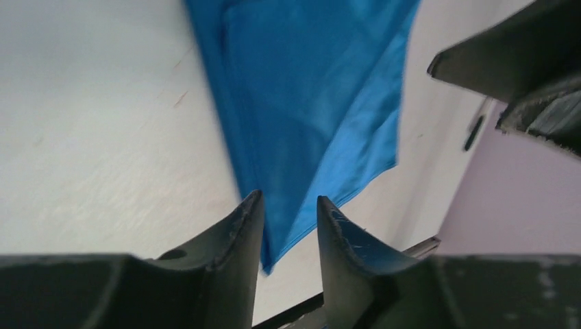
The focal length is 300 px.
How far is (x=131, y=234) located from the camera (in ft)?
0.639

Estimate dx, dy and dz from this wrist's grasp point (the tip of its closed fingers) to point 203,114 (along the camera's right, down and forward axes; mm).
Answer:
(-58, -52, 48)

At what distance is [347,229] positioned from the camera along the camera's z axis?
0.315 ft

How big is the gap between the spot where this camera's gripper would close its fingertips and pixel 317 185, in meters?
0.164

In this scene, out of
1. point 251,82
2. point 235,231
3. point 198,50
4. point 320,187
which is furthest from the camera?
point 320,187

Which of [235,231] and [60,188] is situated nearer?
[235,231]

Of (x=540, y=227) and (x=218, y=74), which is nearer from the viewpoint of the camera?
(x=218, y=74)

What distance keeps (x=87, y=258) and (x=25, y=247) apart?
173mm

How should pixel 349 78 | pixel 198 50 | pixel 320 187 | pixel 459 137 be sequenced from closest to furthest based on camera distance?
pixel 198 50 → pixel 349 78 → pixel 320 187 → pixel 459 137

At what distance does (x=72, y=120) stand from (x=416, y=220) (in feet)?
2.011

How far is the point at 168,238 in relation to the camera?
0.216 meters

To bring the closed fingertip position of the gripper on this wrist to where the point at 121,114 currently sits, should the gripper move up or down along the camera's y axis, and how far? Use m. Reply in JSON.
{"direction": "up", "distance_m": 0.046}

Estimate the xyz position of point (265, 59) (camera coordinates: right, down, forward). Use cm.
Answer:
(-1.9, -7.5, 20.7)

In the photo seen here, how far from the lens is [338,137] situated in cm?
30.6

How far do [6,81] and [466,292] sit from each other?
0.590 ft

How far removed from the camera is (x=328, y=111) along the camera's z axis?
0.276m

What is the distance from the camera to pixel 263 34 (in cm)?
19.7

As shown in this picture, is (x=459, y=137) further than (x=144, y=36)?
Yes

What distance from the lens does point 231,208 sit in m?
0.247

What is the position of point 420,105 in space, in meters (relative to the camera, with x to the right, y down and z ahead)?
(0.184, -0.086, 0.419)

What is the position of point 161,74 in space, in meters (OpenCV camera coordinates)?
(-0.076, -0.053, 0.169)

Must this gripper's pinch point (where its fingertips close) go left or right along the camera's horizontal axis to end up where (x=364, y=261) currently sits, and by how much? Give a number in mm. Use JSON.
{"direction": "right", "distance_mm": 18}

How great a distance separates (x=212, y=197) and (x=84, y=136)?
0.096 m

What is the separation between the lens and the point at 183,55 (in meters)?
0.173

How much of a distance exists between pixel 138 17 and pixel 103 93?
0.143 feet

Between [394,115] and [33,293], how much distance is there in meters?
0.377

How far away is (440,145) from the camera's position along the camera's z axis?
0.539 metres
